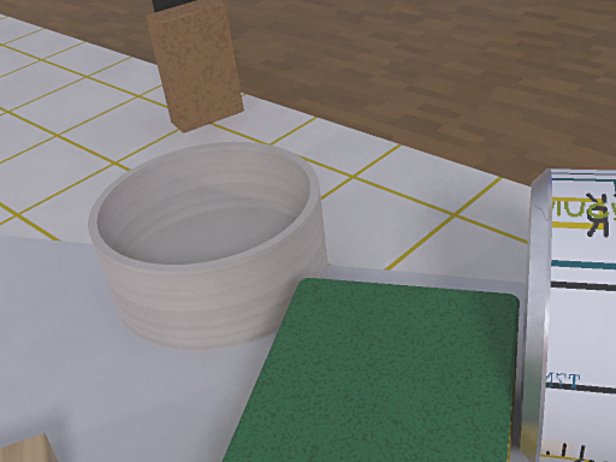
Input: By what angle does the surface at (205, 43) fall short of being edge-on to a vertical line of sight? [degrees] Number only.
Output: 0
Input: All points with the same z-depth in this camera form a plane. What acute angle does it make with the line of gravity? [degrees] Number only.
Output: 35
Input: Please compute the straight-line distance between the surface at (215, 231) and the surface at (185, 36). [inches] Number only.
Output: 5.1
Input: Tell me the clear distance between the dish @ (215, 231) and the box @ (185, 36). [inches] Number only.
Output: 3.7
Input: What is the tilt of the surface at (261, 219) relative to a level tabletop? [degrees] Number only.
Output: 0
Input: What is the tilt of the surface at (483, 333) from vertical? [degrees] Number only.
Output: 90
